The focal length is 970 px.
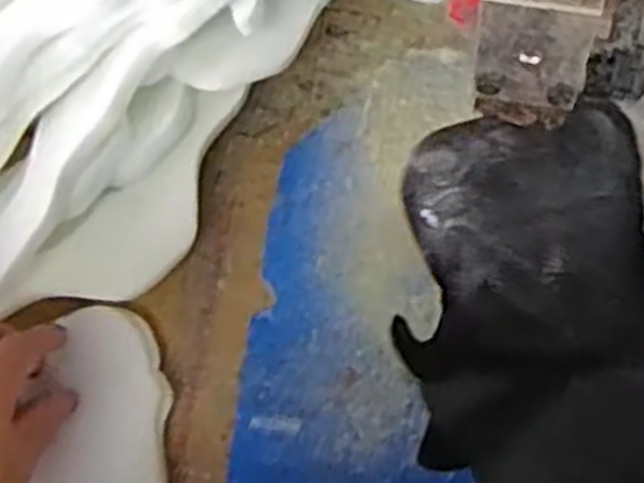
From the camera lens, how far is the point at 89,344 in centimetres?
55.3

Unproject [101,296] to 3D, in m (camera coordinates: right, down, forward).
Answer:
(-0.125, 0.031, 0.570)

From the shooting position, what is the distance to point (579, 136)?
0.39 metres

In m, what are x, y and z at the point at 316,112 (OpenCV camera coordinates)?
(-0.003, -0.081, 0.609)

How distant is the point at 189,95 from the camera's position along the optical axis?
1.863 feet

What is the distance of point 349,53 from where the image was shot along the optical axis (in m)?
0.62

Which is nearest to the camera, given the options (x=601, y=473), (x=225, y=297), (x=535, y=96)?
(x=535, y=96)

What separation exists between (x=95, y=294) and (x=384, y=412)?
178 millimetres

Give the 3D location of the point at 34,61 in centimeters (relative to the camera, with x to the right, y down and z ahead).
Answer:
(-15.0, -9.5, 52.0)

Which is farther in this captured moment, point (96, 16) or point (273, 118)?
point (273, 118)

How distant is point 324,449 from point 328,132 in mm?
189

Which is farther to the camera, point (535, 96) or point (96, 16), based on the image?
point (96, 16)

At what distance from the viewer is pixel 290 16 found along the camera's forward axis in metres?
0.56

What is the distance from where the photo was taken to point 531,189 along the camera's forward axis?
0.39m

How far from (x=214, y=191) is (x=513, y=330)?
250mm

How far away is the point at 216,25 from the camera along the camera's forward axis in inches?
21.57

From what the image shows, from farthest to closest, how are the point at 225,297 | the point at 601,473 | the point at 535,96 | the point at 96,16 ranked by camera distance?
the point at 225,297
the point at 96,16
the point at 601,473
the point at 535,96

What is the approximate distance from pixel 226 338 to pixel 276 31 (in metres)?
0.18

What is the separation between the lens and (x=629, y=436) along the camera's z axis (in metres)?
0.36

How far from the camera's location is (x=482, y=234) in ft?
1.29

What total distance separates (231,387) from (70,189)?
0.14 m

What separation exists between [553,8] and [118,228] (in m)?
0.35
